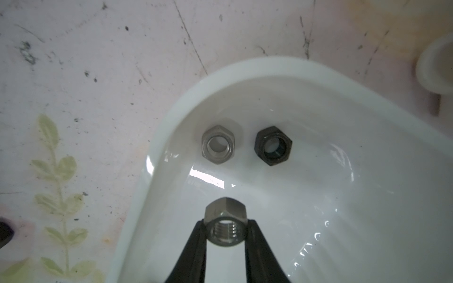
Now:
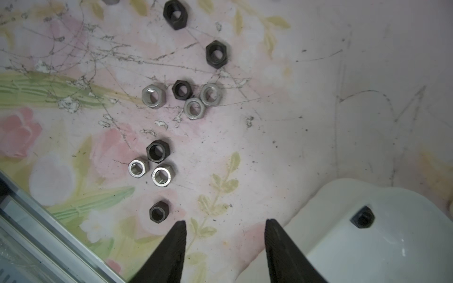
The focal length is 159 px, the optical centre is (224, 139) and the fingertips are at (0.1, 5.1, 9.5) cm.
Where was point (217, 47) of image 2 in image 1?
out of view
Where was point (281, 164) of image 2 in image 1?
[119, 107]
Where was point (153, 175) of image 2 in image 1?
out of view
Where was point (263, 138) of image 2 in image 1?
[67, 73]
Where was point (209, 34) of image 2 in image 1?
out of view
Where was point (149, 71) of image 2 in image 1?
out of view
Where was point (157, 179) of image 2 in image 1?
out of view
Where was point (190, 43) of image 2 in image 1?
out of view
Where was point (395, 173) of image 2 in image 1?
[310, 46]
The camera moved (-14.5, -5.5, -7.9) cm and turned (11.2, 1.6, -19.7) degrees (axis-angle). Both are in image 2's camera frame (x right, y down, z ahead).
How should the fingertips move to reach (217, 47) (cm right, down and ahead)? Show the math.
Match in image 1: out of view, so can't triangulate
Depth by eye ≈ 18.0 cm
Right of the camera ≈ -0.8 cm
Down from the camera ≈ -9.8 cm
Offset = (right, down, depth) − fingertips = (-0.8, -9.8, 18.0) − (0.1, 5.1, 9.5) = (-0.9, -14.9, 8.5) cm
Between the fingers? no
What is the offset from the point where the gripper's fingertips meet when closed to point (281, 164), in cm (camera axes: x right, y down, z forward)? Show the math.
Match in image 1: (119, 107)
Lens distortion: small
With the camera's turn undone = (119, 107) rotated by (-11.2, -1.6, 19.7) degrees = (128, 104)
Shift in x = 128 − 281 = -153 px
Pixels from centre = 128 − 224 = -96 px
Depth = (focal length × move right − pixels from centre × move ahead) / shift = (159 × (-14.5) − (-96) × (-7.9)) / (-153) = (-2305.5 − 758.4) / (-153) = -3063.9 / (-153) = 20.0 cm
Right of the camera ≈ 7.2 cm
Down from the camera ≈ 2.9 cm
Offset = (right, down, depth) − fingertips = (7.2, 2.9, 20.0) − (0.1, 5.1, 9.5) = (7.1, -2.2, 10.5) cm
Between the fingers? no
